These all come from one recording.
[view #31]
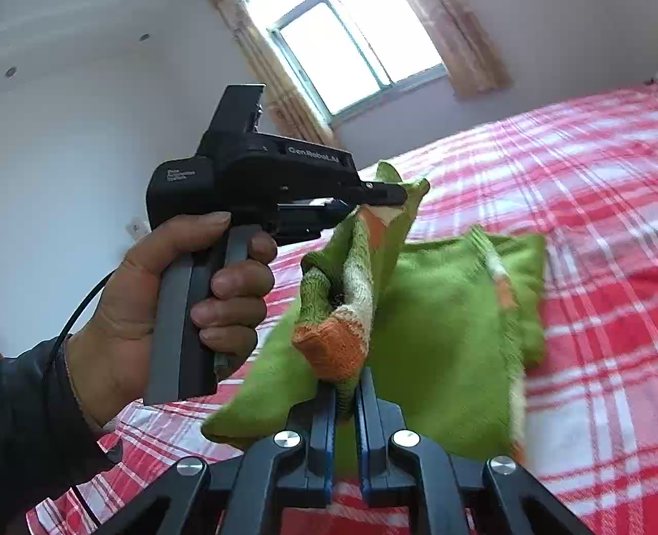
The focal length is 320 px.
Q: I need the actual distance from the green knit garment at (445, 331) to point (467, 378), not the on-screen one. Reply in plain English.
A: The direct distance between the green knit garment at (445, 331) and point (467, 378) works out to 5.0 cm.
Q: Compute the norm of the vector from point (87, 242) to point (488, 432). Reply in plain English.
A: The straight-line distance between point (87, 242) and point (488, 432) is 227.4 cm.
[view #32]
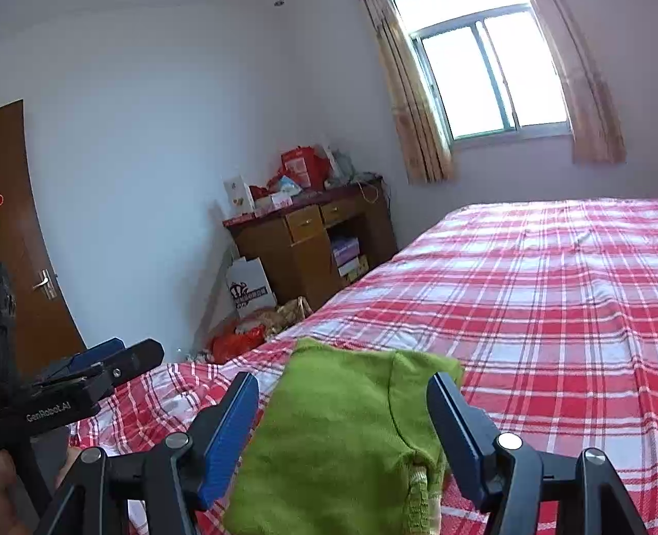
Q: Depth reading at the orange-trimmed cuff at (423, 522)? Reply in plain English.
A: Looking through the camera, the orange-trimmed cuff at (423, 522) is about 16.3 cm away.
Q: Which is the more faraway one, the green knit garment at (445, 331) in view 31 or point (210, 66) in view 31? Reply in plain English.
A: Between point (210, 66) in view 31 and the green knit garment at (445, 331) in view 31, the one that lies farther from the camera is point (210, 66) in view 31.
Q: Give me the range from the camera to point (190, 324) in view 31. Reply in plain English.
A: The camera sees point (190, 324) in view 31 at a depth of 14.8 cm.
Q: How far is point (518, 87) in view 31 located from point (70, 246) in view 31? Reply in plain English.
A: Measured in 3D, the distance from point (518, 87) in view 31 to point (70, 246) in view 31 is 295.1 cm.
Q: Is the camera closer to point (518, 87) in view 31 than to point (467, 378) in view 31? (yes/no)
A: no
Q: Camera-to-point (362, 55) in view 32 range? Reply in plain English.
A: The depth of point (362, 55) in view 32 is 215.5 cm.
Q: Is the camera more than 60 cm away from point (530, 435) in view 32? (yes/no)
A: no
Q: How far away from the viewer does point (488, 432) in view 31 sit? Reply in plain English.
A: The distance between the lens and point (488, 432) in view 31 is 12.0 cm.
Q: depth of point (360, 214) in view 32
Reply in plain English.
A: Point (360, 214) in view 32 sits 230.0 cm from the camera.
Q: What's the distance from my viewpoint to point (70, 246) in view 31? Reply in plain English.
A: Looking through the camera, point (70, 246) in view 31 is about 153.3 cm away.
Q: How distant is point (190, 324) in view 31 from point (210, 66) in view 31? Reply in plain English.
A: The direct distance between point (210, 66) in view 31 and point (190, 324) in view 31 works out to 285.7 cm.
